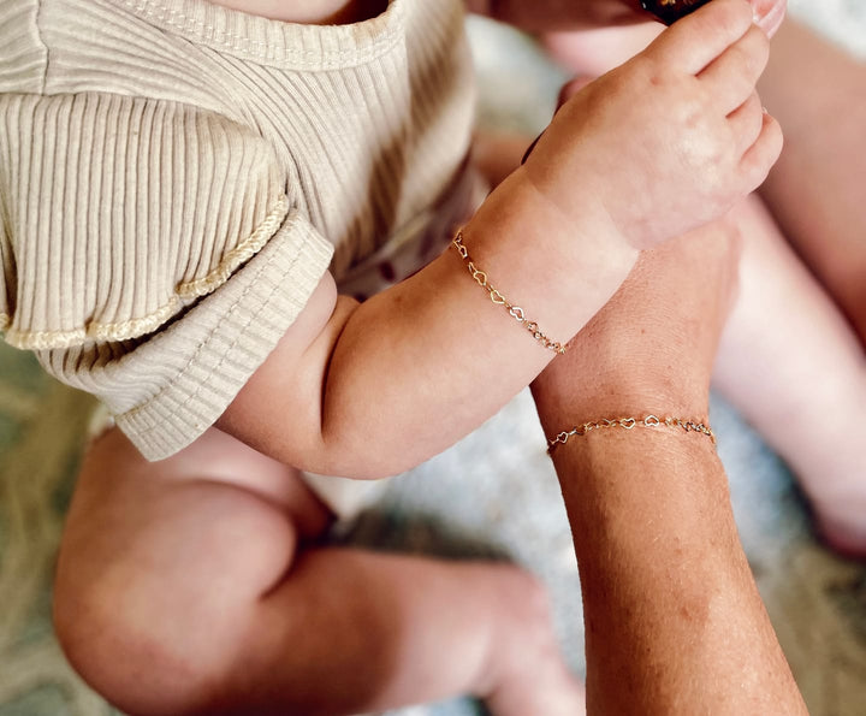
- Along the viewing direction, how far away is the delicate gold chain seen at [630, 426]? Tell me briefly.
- The camera is 387 millimeters from the delicate gold chain seen at [630, 426].
